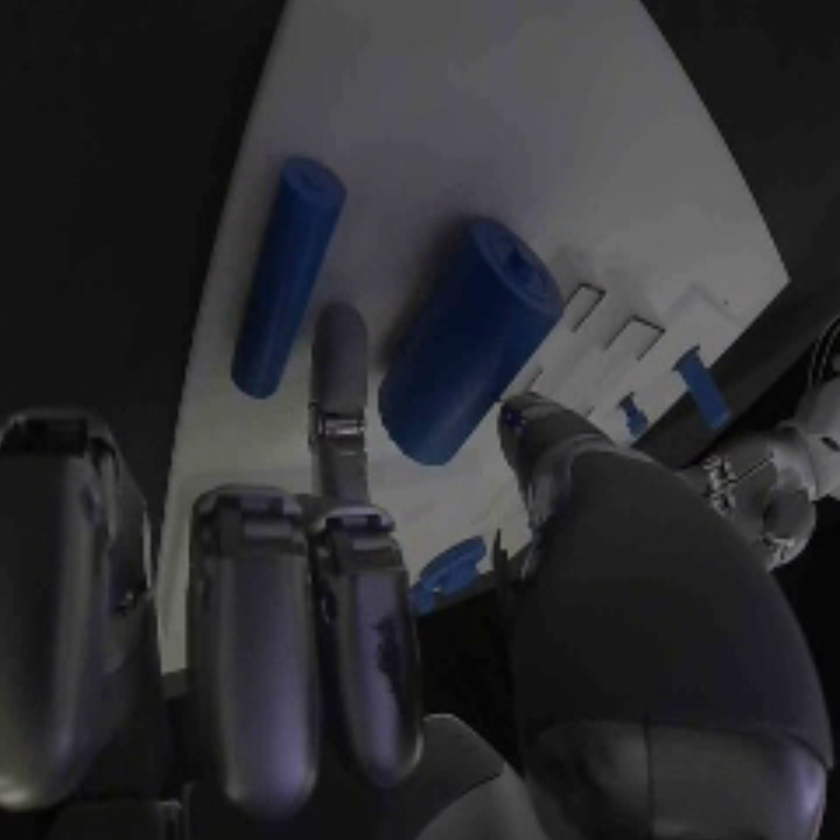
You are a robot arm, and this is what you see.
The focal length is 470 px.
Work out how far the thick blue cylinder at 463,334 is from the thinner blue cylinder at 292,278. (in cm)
4.0 cm
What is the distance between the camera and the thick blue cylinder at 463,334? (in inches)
4.2 in
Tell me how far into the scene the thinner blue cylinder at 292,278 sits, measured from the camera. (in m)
0.089 m
